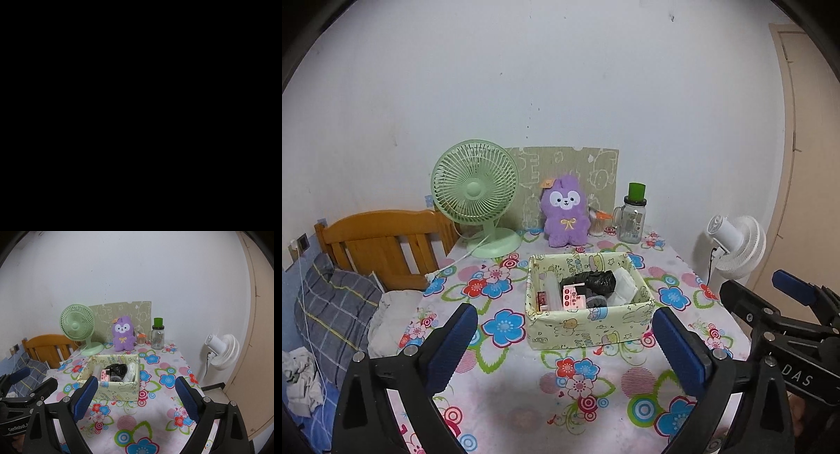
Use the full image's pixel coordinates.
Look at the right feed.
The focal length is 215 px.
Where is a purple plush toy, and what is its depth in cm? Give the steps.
Position in the image: (564, 216)
Edges: (560, 177), (569, 245)
Size in the image = sqrt((569 - 560)^2 + (245 - 177)^2) = 69 px
Actual size ≈ 21.6 cm
Depth = focal length * actual size / size in the image = 215 * 21.6 / 69 = 67.3 cm
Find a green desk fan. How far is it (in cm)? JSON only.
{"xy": [477, 195], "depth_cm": 45.2}
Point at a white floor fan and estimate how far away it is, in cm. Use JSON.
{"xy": [735, 244], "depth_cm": 65.5}
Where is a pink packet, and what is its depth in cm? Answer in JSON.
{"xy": [572, 298], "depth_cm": 35.9}
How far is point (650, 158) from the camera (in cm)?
67.7
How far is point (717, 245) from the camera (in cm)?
71.7
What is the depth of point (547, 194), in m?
0.640
